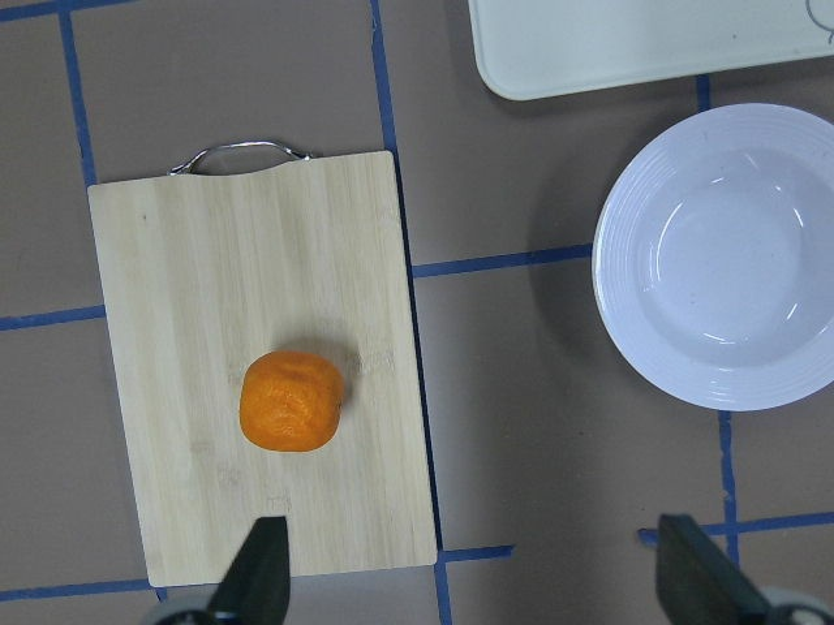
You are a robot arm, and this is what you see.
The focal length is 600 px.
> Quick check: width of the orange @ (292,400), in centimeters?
7.0 centimeters.
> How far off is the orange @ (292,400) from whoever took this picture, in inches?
16.3 inches.
